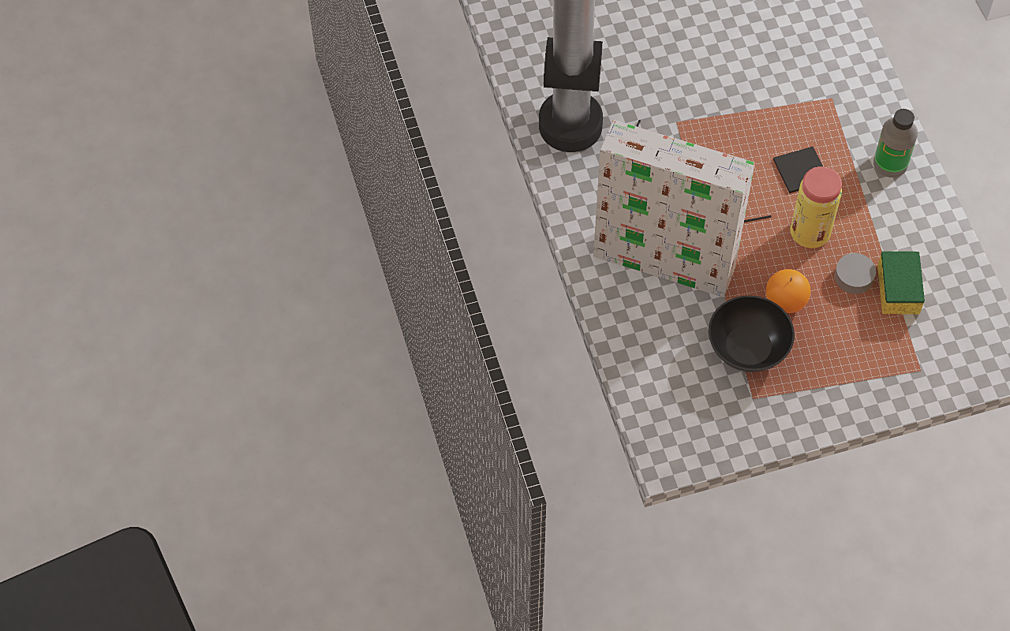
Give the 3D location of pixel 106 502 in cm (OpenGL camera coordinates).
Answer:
(-74.9, -35.1, -369.5)

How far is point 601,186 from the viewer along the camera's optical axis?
9.104 ft

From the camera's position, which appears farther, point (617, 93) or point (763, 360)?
point (617, 93)

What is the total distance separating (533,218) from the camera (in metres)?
4.00

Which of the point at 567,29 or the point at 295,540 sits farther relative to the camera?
the point at 295,540

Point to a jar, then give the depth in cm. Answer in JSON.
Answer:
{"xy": [816, 207], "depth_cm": 284.8}

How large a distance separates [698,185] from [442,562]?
1201 mm

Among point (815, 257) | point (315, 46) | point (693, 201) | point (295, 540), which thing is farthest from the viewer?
point (315, 46)

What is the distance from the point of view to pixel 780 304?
2855mm

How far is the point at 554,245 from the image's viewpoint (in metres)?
2.96

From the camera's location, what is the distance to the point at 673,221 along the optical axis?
2.78 meters

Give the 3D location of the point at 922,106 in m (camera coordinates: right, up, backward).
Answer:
(0.880, 0.440, -4.136)

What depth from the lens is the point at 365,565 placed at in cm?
362.9

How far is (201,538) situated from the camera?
365.7cm

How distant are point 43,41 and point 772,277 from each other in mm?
2017

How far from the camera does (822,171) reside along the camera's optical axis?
2852 mm

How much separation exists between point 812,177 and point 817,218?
0.07 metres

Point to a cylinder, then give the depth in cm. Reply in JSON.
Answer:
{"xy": [854, 273], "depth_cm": 290.3}

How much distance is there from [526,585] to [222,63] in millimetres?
1713
